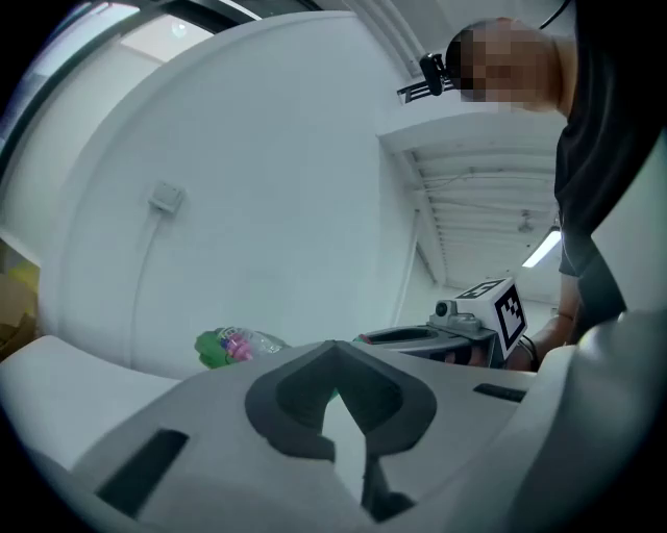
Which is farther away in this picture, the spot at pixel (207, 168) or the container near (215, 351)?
the spot at pixel (207, 168)
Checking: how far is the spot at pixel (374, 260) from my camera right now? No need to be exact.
118 centimeters
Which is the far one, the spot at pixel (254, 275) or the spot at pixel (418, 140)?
the spot at pixel (418, 140)
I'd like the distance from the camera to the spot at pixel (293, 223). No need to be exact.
65 centimeters
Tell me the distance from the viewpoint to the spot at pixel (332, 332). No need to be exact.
92 centimeters
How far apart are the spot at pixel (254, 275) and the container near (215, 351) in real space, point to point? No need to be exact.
41 centimeters
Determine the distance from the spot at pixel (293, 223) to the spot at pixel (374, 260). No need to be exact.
74 centimeters
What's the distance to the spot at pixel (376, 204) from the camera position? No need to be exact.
112 centimeters
